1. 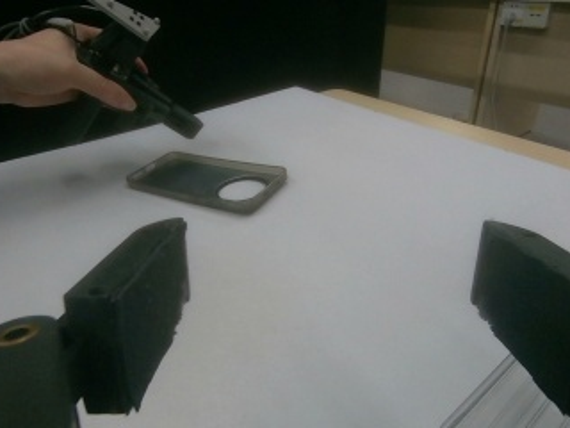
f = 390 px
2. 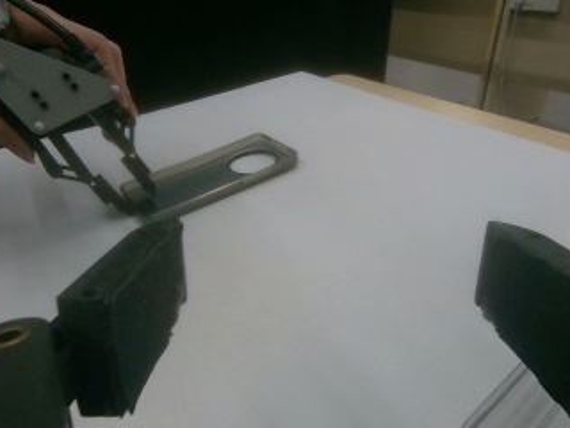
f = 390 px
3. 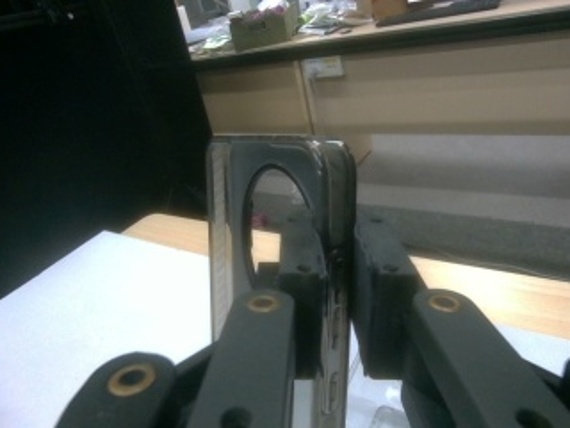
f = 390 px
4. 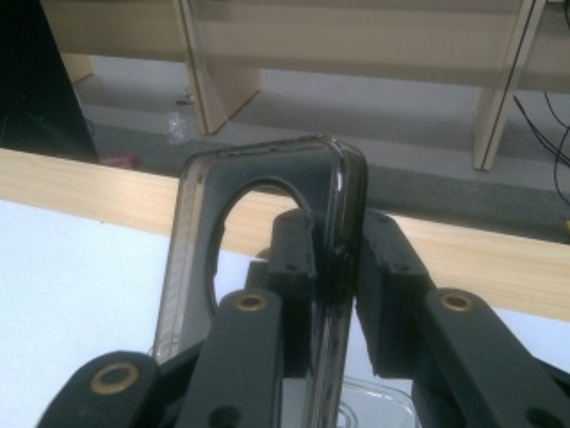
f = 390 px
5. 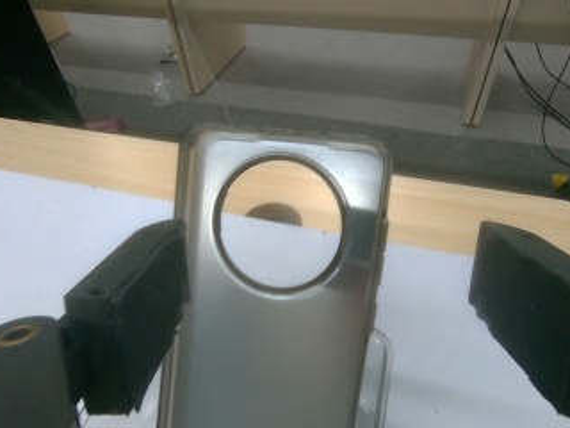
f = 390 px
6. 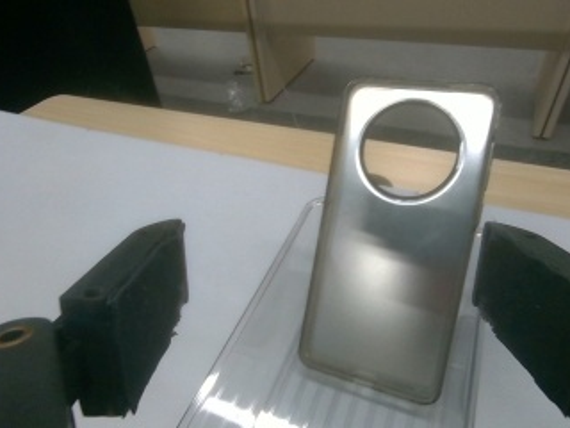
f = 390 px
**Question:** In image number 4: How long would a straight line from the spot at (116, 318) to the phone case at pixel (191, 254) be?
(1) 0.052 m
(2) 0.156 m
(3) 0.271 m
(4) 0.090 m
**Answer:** (2)

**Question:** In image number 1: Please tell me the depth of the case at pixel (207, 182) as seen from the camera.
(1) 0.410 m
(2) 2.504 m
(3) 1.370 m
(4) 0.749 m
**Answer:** (1)

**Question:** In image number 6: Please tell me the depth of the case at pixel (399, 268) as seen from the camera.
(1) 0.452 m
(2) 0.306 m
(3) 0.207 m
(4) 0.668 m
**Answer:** (3)

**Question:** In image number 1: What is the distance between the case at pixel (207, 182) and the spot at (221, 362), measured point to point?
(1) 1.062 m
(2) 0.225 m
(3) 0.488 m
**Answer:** (2)

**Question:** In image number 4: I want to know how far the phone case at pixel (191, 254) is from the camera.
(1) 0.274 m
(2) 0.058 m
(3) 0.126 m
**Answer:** (3)

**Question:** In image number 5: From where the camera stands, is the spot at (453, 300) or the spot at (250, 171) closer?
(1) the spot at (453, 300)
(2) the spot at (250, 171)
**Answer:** (1)

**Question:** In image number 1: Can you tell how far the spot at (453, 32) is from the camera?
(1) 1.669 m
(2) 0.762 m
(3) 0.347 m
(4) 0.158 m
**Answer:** (1)

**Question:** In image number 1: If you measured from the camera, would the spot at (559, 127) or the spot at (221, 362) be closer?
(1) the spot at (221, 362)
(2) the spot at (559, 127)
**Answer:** (1)

